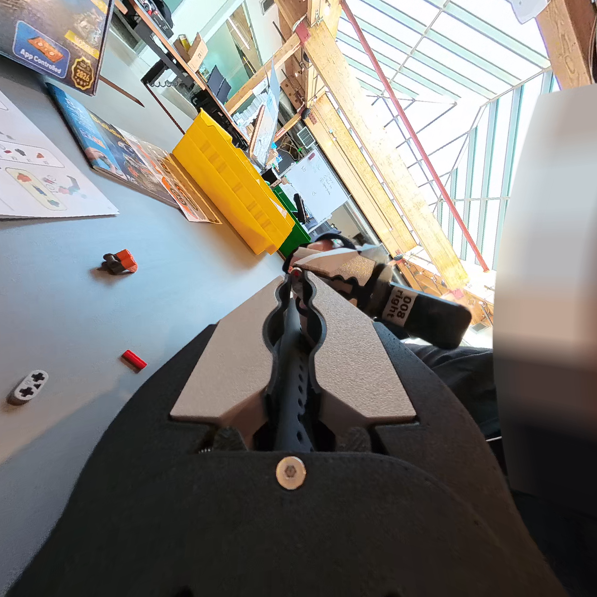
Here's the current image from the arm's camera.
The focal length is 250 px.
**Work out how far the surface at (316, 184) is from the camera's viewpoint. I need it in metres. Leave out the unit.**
3.780

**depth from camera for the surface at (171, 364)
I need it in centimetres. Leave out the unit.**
7.9

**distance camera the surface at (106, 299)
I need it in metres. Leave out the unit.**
0.179

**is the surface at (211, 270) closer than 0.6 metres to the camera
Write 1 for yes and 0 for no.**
1

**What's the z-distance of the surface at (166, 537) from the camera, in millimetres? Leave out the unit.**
42

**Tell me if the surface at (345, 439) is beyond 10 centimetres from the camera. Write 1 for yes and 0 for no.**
0

